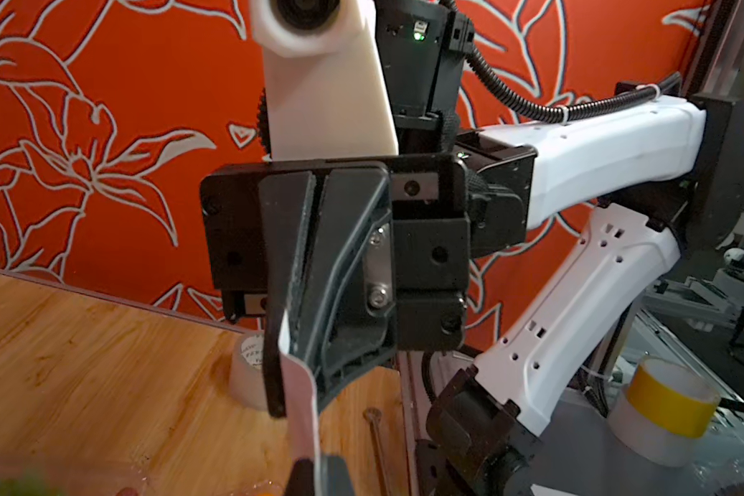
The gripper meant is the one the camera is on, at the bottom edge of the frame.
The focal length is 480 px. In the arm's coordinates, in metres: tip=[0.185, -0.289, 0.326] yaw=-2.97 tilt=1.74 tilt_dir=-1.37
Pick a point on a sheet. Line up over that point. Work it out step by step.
Sheet: at (303, 403)
Spot straight below the gripper: below the picture
Gap right in the picture ≈ -0.002 m
Gap up in the picture ≈ 0.017 m
Picture right, in the arm's axes = (cos(yaw), sin(yaw)) = (cos(-2.97), sin(-2.97)) = (-0.985, -0.171)
Picture up, in the arm's axes = (-sin(yaw), cos(yaw)) = (0.171, -0.985)
Move = gap right × picture right + gap up × picture up = -0.002 × (-0.985, -0.171) + 0.017 × (0.171, -0.985) = (0.005, -0.016) m
Target = tip + move = (0.185, -0.289) + (0.005, -0.016) = (0.190, -0.305) m
Length of the move = √(0.005² + (-0.016)²) = 0.017 m
Lined up before moving (within 0.02 m)? 0.017 < 0.02, so yes
